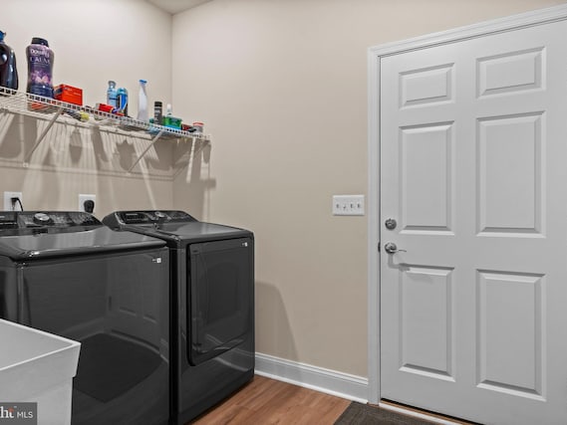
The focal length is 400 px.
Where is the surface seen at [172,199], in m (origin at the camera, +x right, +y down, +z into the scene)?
(-0.84, -0.10, 3.02)

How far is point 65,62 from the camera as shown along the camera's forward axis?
2.31 meters

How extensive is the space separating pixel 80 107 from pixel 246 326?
4.93 feet

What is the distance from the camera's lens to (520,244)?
1827mm

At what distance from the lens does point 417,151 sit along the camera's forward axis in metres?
2.07

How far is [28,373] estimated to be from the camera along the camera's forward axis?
880mm

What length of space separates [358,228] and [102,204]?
5.28 ft

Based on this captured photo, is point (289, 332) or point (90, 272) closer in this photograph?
point (90, 272)

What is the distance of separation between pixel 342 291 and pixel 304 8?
5.64ft

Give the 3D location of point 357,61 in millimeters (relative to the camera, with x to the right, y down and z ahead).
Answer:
(417, -855, 2227)

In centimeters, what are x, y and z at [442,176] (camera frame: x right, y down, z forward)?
(81, -18, 200)

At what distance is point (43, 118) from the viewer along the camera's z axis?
2.19 metres

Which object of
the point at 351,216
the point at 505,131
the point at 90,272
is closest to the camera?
the point at 90,272

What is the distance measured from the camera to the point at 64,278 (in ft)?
4.72

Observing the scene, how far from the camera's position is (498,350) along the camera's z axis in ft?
6.16

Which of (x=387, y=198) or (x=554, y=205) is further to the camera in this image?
(x=387, y=198)

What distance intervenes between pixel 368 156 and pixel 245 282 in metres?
1.01

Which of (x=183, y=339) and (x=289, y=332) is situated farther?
(x=289, y=332)

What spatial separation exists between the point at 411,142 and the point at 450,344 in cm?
106

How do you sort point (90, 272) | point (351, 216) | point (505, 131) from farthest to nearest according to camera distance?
point (351, 216) → point (505, 131) → point (90, 272)

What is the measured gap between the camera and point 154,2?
2.84 metres

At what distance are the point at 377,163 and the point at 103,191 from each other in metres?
1.71

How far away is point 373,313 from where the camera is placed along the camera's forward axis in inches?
85.7
